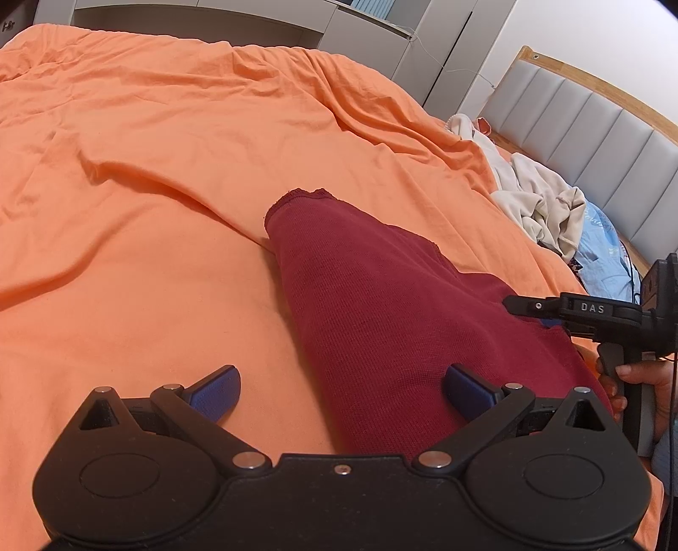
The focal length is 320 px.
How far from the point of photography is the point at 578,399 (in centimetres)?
7.6

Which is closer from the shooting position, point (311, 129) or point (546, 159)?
point (311, 129)

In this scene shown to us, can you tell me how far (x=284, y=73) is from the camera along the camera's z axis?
617 millimetres

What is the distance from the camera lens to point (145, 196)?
244 mm

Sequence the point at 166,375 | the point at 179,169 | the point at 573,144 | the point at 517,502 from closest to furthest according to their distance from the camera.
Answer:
the point at 517,502 → the point at 166,375 → the point at 179,169 → the point at 573,144

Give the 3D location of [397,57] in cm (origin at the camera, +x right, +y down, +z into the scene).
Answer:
(30.5, -133.8, 141.1)

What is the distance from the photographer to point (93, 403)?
0.236ft

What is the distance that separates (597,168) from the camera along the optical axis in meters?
0.83

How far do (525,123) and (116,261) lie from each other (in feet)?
4.97

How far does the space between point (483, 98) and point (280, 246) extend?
6.720ft

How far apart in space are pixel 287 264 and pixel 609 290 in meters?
0.69

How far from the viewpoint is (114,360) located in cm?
14.7

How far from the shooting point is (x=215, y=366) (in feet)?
0.57

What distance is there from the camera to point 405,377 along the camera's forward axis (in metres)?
0.15

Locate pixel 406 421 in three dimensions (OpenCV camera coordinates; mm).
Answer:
(28, 58, 134)

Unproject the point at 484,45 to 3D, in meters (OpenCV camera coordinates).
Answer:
(0.905, -1.585, 1.413)

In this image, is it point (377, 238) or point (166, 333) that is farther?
point (377, 238)

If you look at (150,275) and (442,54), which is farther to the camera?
(442,54)

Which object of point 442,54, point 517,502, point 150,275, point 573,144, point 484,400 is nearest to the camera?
point 517,502

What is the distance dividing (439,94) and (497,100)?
564 mm

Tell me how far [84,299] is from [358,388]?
0.19 m

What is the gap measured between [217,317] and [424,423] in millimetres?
144

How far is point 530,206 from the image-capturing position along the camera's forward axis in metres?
0.63
